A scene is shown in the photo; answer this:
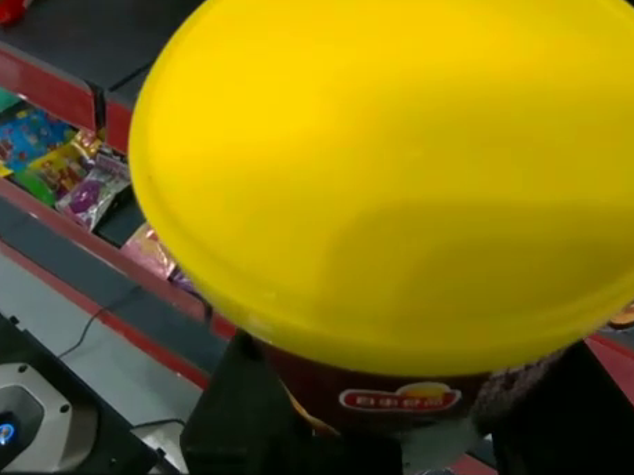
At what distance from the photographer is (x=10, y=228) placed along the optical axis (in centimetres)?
137.2

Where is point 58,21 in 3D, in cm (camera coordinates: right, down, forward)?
(-26.8, -22.7, 50.6)

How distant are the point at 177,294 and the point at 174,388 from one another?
0.496m

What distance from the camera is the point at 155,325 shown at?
119.0 cm

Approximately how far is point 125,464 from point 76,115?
317 millimetres

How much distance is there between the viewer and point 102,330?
128.0cm

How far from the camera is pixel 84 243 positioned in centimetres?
88.6

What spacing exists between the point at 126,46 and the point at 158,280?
43.4cm

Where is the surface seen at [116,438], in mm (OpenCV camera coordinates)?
(-169, 172, 404)

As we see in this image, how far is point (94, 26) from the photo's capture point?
498mm

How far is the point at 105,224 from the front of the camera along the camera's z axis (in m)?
0.868

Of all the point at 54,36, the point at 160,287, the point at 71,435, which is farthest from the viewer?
the point at 160,287

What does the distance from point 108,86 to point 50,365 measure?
0.262 meters

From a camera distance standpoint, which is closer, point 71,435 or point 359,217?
point 359,217

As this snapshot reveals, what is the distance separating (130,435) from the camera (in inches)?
15.89

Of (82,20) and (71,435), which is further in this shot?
(82,20)

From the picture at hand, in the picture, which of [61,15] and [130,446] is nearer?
[130,446]

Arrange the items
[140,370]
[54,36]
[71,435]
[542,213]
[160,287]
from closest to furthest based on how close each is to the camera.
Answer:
[542,213], [71,435], [54,36], [160,287], [140,370]

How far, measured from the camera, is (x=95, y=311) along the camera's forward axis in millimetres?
1263

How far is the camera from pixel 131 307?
1.222 meters

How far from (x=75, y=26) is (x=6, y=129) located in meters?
0.601

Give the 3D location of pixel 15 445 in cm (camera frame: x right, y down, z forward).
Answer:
(-24.9, 17.4, 40.3)

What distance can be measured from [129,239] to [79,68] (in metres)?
0.438
